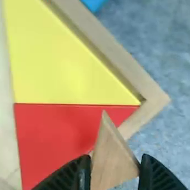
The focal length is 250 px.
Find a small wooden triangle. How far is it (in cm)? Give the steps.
Position in the image: (108, 157)
Edge pixels: (92, 154), (137, 161)
Apparent span = sqrt((137 - 92)**2 + (161 - 154)**2) = 46 px
True span ~ 2.2 cm
Depth = focal length * true span / apparent span = 250 * 2.2 / 46 = 12.0 cm
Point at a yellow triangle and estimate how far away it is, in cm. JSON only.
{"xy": [56, 65], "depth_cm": 12.9}
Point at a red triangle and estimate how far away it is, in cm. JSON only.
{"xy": [56, 143], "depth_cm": 14.3}
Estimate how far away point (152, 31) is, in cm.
13.4
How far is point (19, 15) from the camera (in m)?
0.123
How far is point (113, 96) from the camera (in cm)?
13.4
